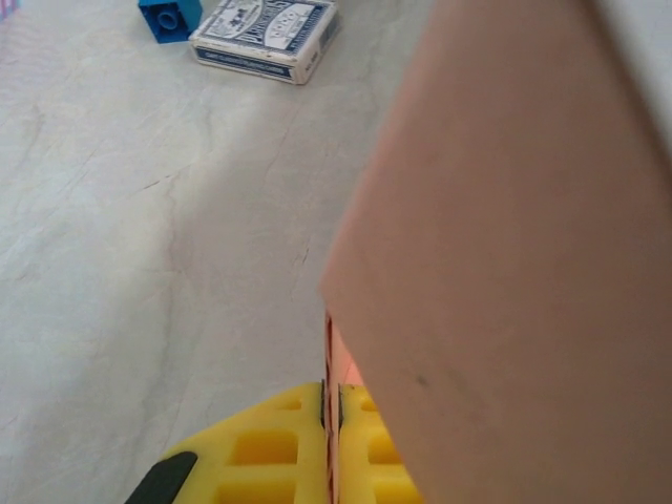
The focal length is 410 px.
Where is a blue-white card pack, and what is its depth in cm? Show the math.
Location: (274, 39)
Edges: (191, 42), (330, 42)
Size in pixels = 330 - 191 = 139 px
Actual size ≈ 9.8 cm
Distance from the camera = focal length × actual size / size in pixels = 410 × 9.8 / 139 = 28.9 cm
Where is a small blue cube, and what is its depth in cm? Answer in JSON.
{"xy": [173, 20], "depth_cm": 31.1}
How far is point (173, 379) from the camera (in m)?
0.20
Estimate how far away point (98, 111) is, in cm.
29.8
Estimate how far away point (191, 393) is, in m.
0.20
